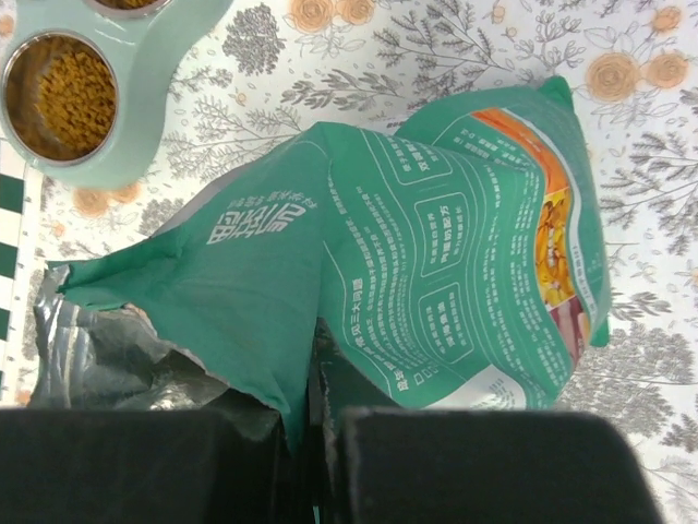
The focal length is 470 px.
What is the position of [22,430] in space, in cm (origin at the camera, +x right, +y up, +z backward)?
(-2.3, -1.2, -3.1)

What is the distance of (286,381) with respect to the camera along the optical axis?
0.091 meters

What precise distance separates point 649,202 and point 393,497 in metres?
0.468

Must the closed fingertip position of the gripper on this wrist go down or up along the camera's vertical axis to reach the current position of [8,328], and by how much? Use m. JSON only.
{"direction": "down", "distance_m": 0.055}

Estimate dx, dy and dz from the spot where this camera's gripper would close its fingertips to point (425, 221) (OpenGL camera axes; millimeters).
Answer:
(40, 34, -20)

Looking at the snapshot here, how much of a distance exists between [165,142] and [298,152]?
13.66 inches

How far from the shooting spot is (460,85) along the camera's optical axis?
423mm

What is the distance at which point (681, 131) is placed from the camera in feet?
1.348

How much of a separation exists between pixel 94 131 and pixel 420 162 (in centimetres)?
38.3

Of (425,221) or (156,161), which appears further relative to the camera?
(156,161)

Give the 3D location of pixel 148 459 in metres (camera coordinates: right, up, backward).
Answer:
(-0.014, -0.013, -0.031)

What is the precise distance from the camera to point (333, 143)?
16.7 cm

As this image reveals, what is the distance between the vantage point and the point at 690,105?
1.338ft

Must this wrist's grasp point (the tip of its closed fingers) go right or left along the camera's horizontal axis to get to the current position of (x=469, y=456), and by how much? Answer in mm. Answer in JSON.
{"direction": "right", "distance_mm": 22}

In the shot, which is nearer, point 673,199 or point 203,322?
point 203,322

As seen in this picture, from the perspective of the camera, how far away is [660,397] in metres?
0.439

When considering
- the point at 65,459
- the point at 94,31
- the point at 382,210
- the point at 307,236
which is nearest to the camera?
the point at 65,459

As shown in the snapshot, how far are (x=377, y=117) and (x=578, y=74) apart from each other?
170 millimetres

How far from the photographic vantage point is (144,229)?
470mm

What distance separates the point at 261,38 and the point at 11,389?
0.475m

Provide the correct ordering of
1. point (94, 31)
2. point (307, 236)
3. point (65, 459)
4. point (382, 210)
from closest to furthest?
point (65, 459), point (307, 236), point (382, 210), point (94, 31)

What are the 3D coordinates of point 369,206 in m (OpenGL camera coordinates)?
(0.006, 0.018, -0.157)

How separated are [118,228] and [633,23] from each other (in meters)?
0.501

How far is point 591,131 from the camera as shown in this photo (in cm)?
41.7

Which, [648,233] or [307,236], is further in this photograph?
[648,233]

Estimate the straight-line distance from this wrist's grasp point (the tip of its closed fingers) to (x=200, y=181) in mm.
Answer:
350

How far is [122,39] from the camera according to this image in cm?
39.3
